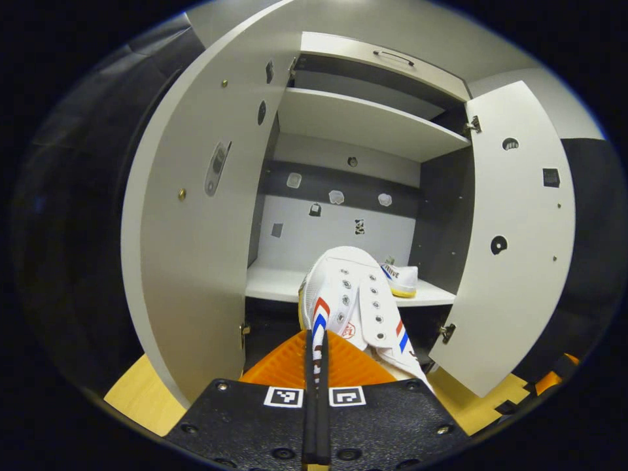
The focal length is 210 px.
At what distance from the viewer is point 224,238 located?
19.4 centimetres

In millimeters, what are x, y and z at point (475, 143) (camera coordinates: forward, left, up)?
(343, -389, 255)

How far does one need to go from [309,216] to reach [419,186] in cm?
40.3

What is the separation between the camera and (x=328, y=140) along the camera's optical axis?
1.952 ft

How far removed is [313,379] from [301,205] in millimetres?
563

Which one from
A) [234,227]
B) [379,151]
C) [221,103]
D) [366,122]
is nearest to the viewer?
[221,103]

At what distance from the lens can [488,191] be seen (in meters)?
0.320

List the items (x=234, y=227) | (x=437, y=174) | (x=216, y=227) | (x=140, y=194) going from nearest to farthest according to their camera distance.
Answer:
(x=140, y=194) → (x=216, y=227) → (x=234, y=227) → (x=437, y=174)

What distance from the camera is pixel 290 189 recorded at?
59.9cm

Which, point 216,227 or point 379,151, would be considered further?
point 379,151

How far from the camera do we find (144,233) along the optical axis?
0.070 m

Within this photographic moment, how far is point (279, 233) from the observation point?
61.0 cm

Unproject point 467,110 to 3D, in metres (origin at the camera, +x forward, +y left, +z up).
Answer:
(0.341, -0.406, 0.381)

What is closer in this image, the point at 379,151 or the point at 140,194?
the point at 140,194

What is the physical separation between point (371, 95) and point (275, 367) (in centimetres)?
71.9

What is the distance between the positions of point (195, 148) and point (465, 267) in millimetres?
509

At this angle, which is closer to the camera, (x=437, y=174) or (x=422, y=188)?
(x=437, y=174)

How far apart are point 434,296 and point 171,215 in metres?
0.484

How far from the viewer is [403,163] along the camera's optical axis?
0.632 meters

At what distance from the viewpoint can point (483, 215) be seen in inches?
13.21

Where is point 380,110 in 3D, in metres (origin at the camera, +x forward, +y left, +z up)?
(0.369, -0.146, 0.317)

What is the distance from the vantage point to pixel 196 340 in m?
0.127

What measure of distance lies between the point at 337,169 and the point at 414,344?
0.626 meters
